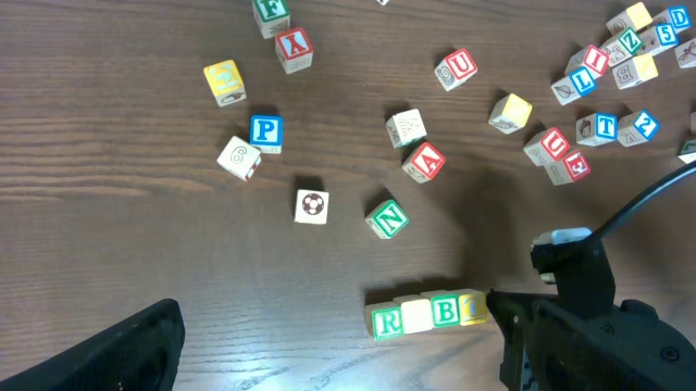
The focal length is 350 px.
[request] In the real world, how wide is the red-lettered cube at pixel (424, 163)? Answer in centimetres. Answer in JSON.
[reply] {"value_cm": 3.7}
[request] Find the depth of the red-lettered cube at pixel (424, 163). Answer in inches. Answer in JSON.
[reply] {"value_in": 14.4}
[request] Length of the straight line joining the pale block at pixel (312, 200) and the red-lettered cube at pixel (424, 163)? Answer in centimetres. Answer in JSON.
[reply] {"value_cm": 12.2}
